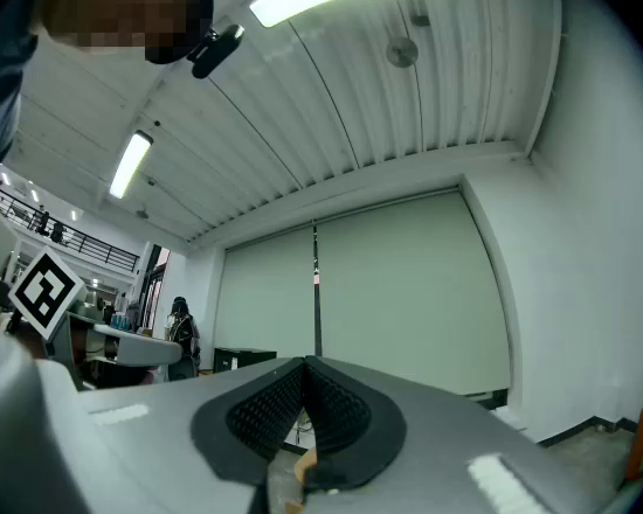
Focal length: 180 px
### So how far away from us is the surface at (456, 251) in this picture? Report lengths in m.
1.381 m

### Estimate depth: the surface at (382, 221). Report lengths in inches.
71.2 in

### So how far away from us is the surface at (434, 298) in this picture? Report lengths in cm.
134.0 cm

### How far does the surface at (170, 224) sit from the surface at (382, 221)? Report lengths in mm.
3362 mm

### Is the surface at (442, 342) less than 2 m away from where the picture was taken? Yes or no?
yes

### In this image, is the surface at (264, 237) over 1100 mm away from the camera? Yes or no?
yes

